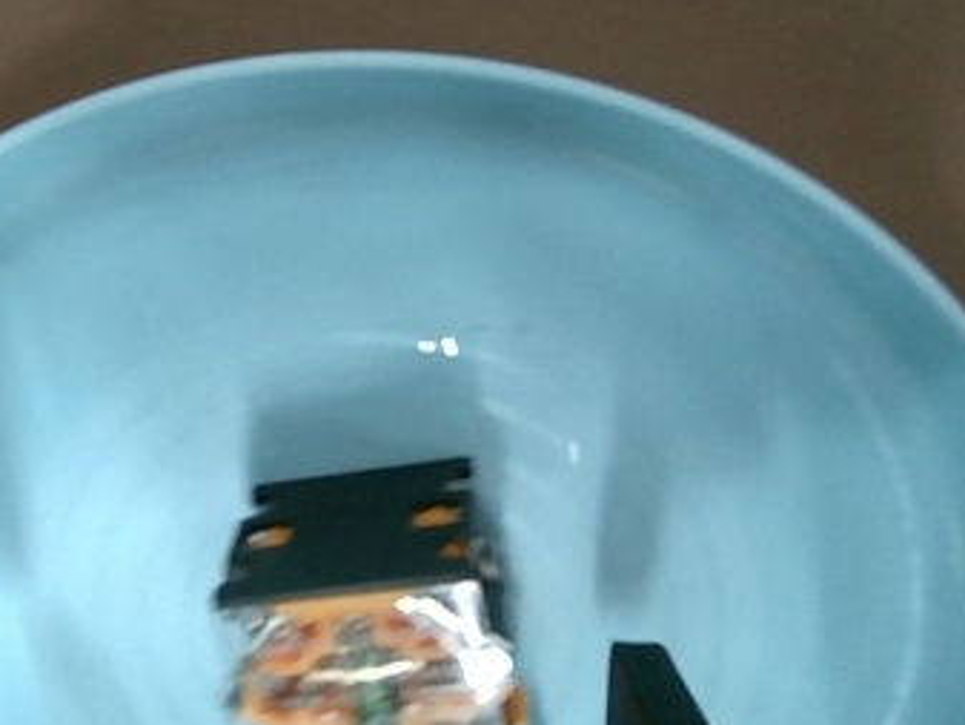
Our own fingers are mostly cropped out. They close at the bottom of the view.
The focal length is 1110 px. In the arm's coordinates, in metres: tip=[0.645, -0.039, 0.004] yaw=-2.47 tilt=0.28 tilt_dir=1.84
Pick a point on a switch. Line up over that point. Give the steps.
Switch: pixel (370, 686)
Spot straight below the gripper: (282, 704)
Error right in the picture: about 0.015 m
Error up in the picture: about 0.022 m
Picture right, in the arm's axes = (cos(yaw), sin(yaw)) = (cos(-2.47), sin(-2.47)) = (-0.783, -0.622)
Picture up, in the arm's axes = (-sin(yaw), cos(yaw)) = (0.622, -0.783)
Move = error right * picture right + error up * picture up = 0.015 * (-0.783, -0.622) + 0.022 * (0.622, -0.783) = (0.002, -0.027) m
New position = tip + move = (0.645, -0.039) + (0.002, -0.027) = (0.647, -0.066) m
Length of the move = sqrt(0.002^2 + (-0.027)^2) = 0.027 m
Already lined up (within 0.02 m)? 0.027 >= 0.02, so no
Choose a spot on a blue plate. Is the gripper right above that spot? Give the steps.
Blue plate: pixel (774, 362)
Spot straight below the gripper: (282, 704)
Error right in the picture: about 0.065 m
Error up in the picture: about 0.056 m
Picture right, in the arm's axes = (cos(yaw), sin(yaw)) = (cos(-2.47), sin(-2.47)) = (-0.783, -0.622)
Picture up, in the arm's axes = (-sin(yaw), cos(yaw)) = (0.622, -0.783)
Move = error right * picture right + error up * picture up = 0.065 * (-0.783, -0.622) + 0.056 * (0.622, -0.783) = (-0.016, -0.084) m
New position = tip + move = (0.645, -0.039) + (-0.016, -0.084) = (0.629, -0.123) m
Length of the move = sqrt((-0.016)^2 + (-0.084)^2) = 0.086 m
Lined up (within 0.02 m)? 0.086 >= 0.02, so no
